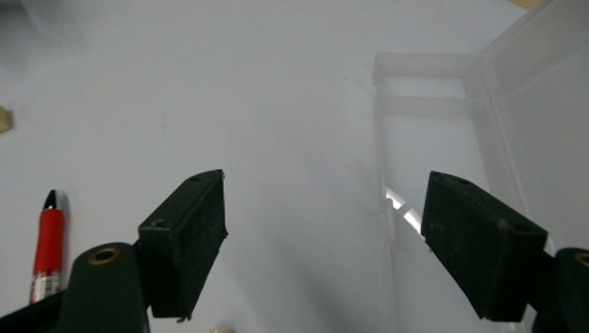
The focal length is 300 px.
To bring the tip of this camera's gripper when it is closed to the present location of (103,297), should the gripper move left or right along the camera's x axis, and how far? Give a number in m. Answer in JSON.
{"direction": "left", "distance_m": 0.042}

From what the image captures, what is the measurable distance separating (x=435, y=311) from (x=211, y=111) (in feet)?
0.631

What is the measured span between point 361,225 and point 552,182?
4.71 inches

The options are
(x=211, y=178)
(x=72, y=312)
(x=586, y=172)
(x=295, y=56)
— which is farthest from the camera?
(x=295, y=56)

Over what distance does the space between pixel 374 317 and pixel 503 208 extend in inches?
4.12

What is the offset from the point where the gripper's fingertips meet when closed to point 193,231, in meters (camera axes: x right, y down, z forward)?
(-0.034, 0.009, -0.038)

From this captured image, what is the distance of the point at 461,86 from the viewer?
22.6 centimetres

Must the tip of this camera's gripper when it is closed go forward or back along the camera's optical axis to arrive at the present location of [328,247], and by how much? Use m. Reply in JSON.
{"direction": "forward", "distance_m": 0.060}

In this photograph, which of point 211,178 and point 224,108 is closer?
point 211,178

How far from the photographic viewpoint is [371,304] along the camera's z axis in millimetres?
156

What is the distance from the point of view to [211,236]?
8.6 centimetres

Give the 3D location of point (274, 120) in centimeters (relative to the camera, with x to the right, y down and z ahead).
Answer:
(-1.4, -3.4, 22.1)

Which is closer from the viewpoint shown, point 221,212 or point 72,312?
point 72,312

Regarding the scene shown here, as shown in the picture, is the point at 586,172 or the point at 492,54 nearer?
the point at 586,172

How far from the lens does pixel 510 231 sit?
6.5 centimetres

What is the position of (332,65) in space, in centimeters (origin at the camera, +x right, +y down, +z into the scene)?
(3.1, -8.2, 24.6)

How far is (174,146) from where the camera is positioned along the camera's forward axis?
214mm

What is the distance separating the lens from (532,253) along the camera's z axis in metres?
0.065

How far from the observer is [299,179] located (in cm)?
19.5

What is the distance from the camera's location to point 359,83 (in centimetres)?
23.4

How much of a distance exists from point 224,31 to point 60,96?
0.148 metres

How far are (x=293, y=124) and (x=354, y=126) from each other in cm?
4.3

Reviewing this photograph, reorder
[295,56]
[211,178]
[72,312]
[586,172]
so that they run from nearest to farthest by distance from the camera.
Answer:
1. [72,312]
2. [211,178]
3. [586,172]
4. [295,56]

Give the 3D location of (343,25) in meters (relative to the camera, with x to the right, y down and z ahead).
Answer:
(0.045, -0.126, 0.270)

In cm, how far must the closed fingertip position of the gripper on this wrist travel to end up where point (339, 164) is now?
8.9

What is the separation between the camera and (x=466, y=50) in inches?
9.66

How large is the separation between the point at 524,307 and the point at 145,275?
8.6 cm
